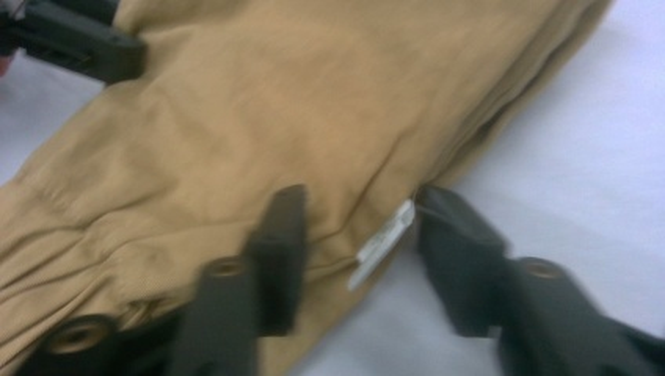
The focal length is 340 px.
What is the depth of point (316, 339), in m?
0.097
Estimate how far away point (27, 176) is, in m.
0.126
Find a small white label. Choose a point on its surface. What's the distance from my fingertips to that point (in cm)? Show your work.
Where the fingertips would meet: at (359, 208), depth: about 11.2 cm
Small white label: at (385, 240), depth: about 8.9 cm
Forward = object depth - fingertip depth = 8.9 - 11.2 = -2.3 cm
Right of the fingertips: about 0.5 cm
Down from the fingertips: about 0.7 cm
Distance = sqrt(forward^2 + right^2 + down^2) = sqrt((-2.3)^2 + 0.5^2 + 0.7^2) = 2.5 cm
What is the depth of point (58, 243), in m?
0.114
